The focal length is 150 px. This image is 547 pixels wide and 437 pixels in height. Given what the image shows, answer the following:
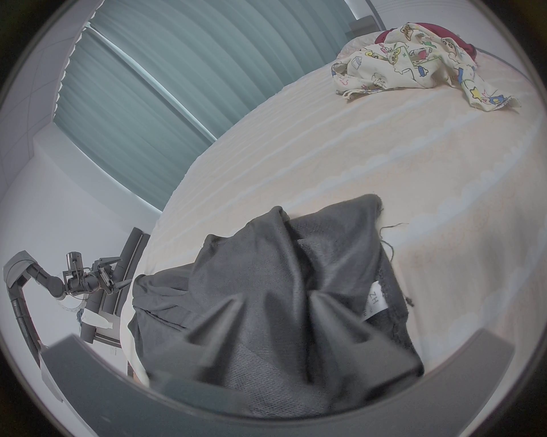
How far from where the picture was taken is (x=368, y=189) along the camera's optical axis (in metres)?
0.121

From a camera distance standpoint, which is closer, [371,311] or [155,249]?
[371,311]

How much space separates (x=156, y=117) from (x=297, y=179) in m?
1.838

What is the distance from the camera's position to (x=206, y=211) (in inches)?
12.84

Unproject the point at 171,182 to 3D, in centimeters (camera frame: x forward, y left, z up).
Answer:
(175.5, 140.1, 50.2)

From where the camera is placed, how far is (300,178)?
0.613 feet

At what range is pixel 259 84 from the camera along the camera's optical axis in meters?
1.013

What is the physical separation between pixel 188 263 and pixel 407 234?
0.321 meters

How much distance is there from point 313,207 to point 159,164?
7.013 feet

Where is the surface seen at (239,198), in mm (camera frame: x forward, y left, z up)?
(258, 60, 36)

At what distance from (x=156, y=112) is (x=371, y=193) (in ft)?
6.279

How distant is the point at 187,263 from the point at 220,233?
106 millimetres

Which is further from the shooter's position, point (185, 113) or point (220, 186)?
point (185, 113)

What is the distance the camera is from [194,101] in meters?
1.053

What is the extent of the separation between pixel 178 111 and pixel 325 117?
5.232 ft

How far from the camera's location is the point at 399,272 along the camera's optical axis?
0.076 metres

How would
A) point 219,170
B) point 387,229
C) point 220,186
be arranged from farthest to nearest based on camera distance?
1. point 219,170
2. point 220,186
3. point 387,229

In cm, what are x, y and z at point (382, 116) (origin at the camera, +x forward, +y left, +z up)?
(15.3, -15.5, 14.5)

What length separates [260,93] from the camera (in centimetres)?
107.5

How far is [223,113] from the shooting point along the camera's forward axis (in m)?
1.188

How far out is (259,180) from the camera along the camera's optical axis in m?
0.251

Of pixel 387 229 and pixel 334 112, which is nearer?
pixel 387 229

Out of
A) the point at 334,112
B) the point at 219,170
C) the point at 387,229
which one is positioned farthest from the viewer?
the point at 219,170
